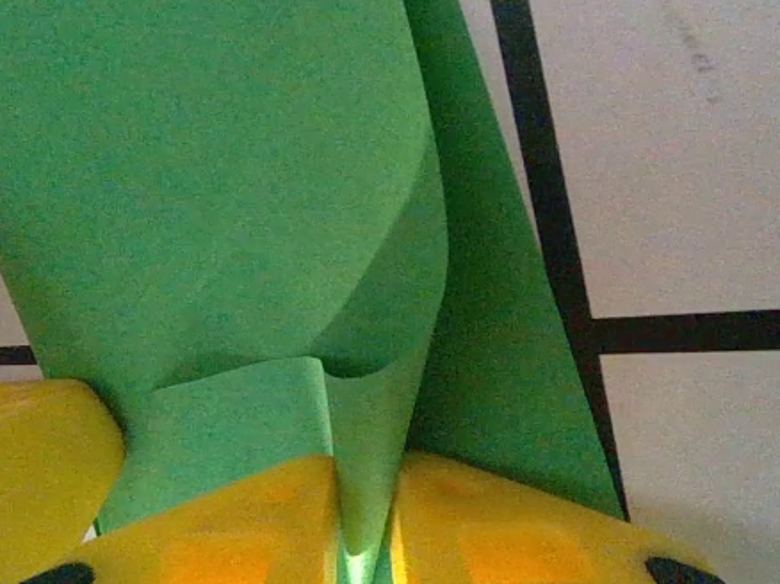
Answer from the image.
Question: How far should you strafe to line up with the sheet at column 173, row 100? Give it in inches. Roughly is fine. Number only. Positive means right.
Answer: -1

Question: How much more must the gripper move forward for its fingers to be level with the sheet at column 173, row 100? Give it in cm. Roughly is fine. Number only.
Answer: 3

